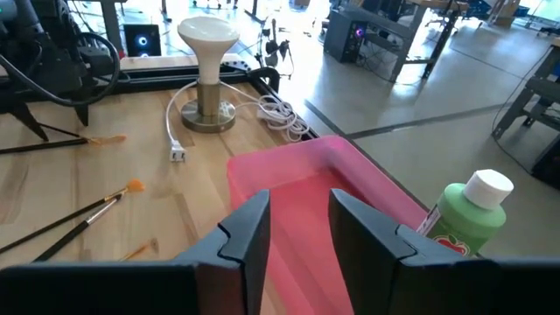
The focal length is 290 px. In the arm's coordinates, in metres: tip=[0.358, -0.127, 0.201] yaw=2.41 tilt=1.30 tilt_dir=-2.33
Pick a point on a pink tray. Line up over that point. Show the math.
Pink tray: pixel (302, 170)
Going straight down, the gripper lands: below the image
Offset right in the image ≈ 0.042 m
Offset up in the image ≈ 0.257 m
Image right, in the arm's axes = (cos(yaw), sin(yaw)) = (cos(2.41), sin(2.41)) = (-0.744, 0.668)
Image up, in the arm's axes = (-sin(yaw), cos(yaw)) = (-0.668, -0.744)
Move = offset right · image right + offset up · image up = 0.042 · (-0.744, 0.668) + 0.257 · (-0.668, -0.744) = (-0.203, -0.163) m
New position = tip + move = (0.358, -0.127) + (-0.203, -0.163) = (0.155, -0.290) m
Distance to move = √((-0.203)² + (-0.163)²) = 0.260 m
Lined up to begin with (within 0.02 m)? 0.260 ≥ 0.02, so no
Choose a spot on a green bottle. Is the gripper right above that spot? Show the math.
Green bottle: pixel (464, 214)
Going straight down, the gripper lands: below the image
Offset right in the image ≈ 0.150 m
Offset up in the image ≈ 0.083 m
Image right, in the arm's axes = (cos(yaw), sin(yaw)) = (cos(2.41), sin(2.41)) = (-0.744, 0.668)
Image up, in the arm's axes = (-sin(yaw), cos(yaw)) = (-0.668, -0.744)
Move = offset right · image right + offset up · image up = 0.150 · (-0.744, 0.668) + 0.083 · (-0.668, -0.744) = (-0.167, 0.038) m
New position = tip + move = (0.358, -0.127) + (-0.167, 0.038) = (0.191, -0.089) m
Distance to move = √((-0.167)² + 0.038²) = 0.171 m
Lined up (within 0.02 m)? 0.171 ≥ 0.02, so no
